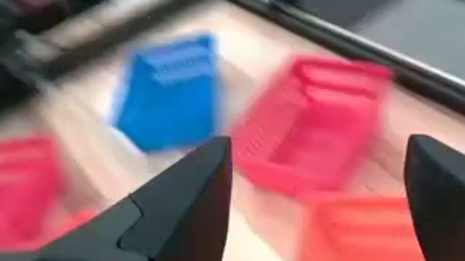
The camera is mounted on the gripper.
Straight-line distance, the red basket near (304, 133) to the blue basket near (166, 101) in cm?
21.5 centimeters

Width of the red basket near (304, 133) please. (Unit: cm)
16.0 centimeters

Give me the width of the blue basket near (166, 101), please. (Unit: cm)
13.3 centimeters

